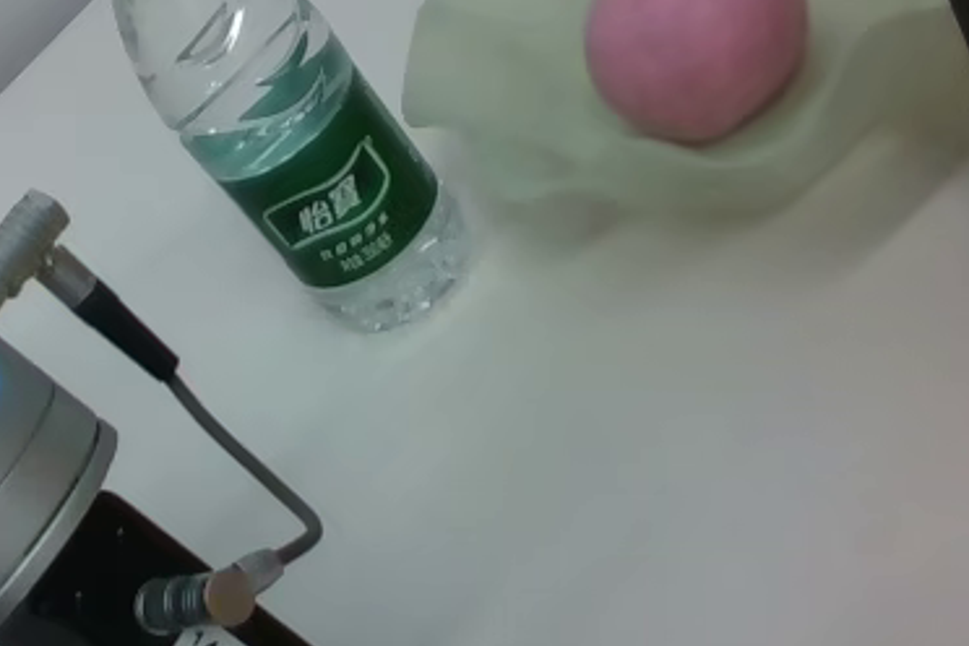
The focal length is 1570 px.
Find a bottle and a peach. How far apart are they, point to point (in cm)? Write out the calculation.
Bottle: pixel (272, 123), depth ≈ 48.4 cm
Peach: pixel (699, 35), depth ≈ 46.9 cm
Offset across the image ≈ 12.9 cm
Depth offset = 48.4 − 46.9 = 1.5 cm
Total distance = √(offset across the image² + depth offset²) = √(12.9² + 1.5²) = 13.0 cm
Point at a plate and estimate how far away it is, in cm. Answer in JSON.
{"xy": [493, 71], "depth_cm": 54.0}
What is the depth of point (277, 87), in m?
0.479
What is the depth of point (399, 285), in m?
0.527
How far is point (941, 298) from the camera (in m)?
0.415
